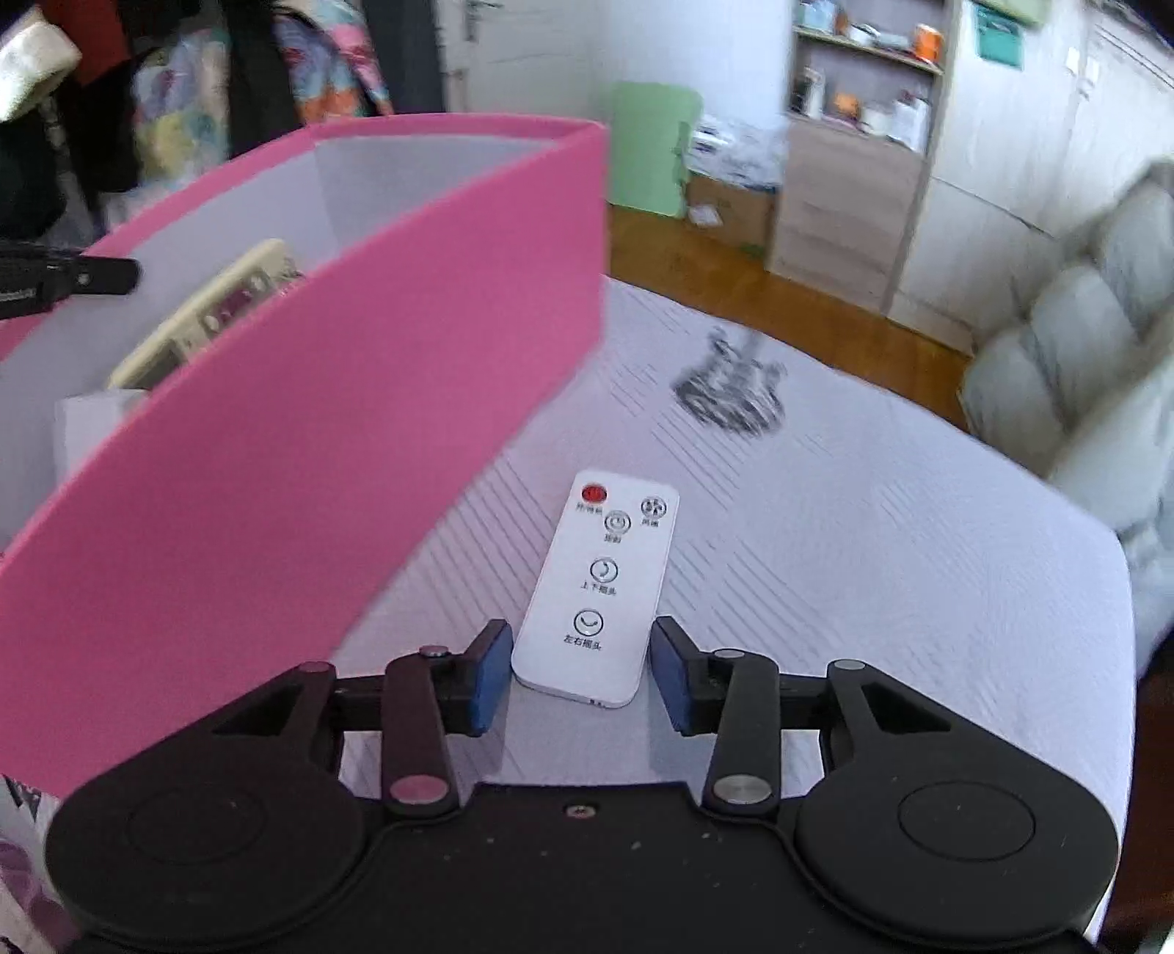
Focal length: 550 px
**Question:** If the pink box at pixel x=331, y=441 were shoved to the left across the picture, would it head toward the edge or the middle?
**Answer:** the edge

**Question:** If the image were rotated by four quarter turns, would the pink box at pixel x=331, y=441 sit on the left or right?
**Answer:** left

